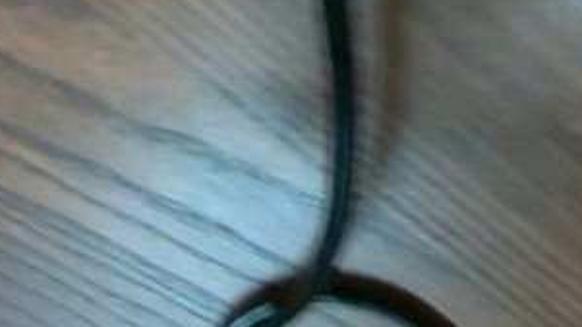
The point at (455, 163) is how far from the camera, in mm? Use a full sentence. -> The depth of the point at (455, 163) is 127 mm.
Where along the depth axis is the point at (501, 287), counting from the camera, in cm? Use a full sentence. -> From the viewpoint of this photo, the point at (501, 287) is 13.4 cm away.
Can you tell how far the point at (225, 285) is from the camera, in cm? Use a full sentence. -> In this image, the depth of the point at (225, 285) is roughly 15.6 cm.
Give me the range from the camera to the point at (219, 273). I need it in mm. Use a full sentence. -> The point at (219, 273) has a depth from the camera of 155 mm.
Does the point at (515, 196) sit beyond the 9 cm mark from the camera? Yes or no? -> yes
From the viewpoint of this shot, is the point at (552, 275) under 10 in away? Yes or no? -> yes
